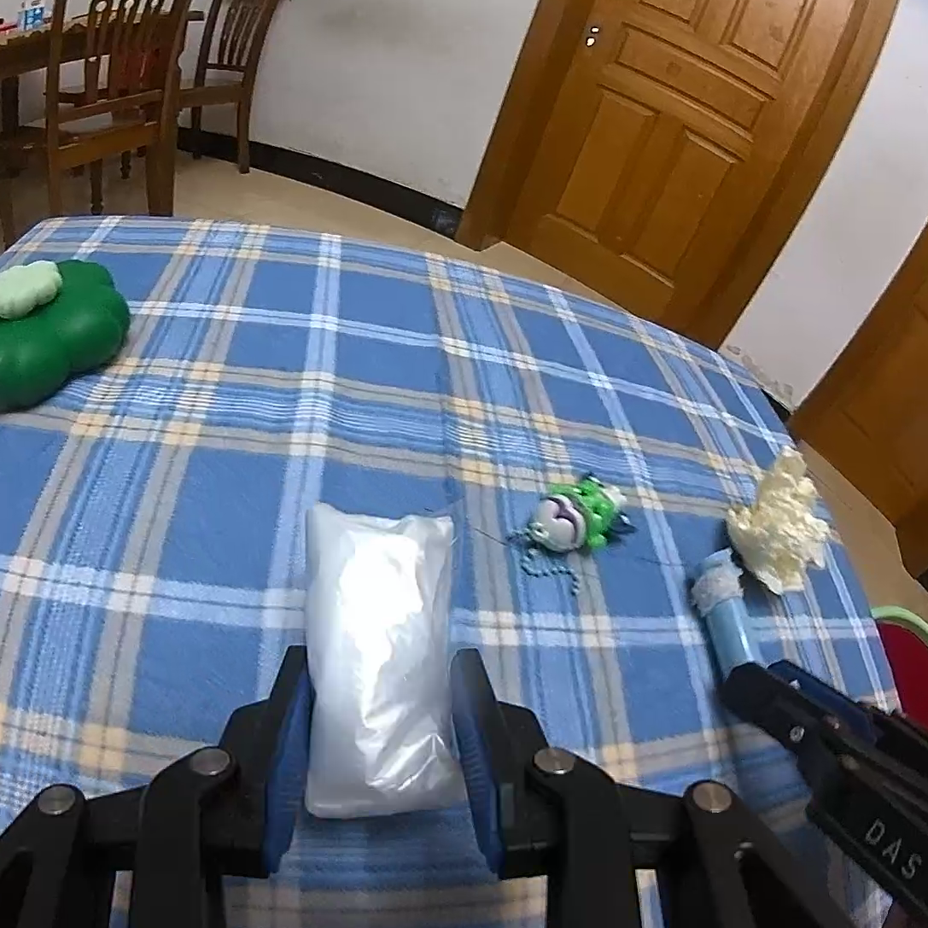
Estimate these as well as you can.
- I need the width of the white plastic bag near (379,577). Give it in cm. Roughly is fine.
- 3 centimetres
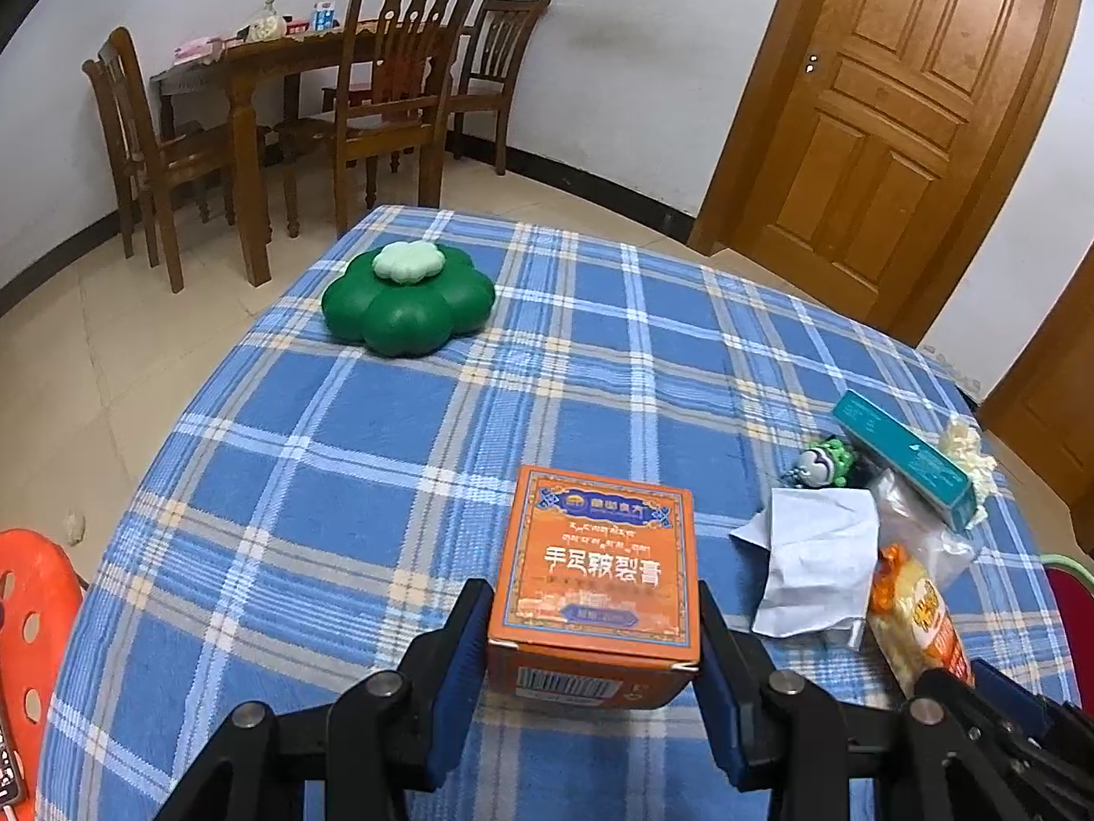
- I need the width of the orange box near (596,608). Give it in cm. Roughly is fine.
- 4 centimetres
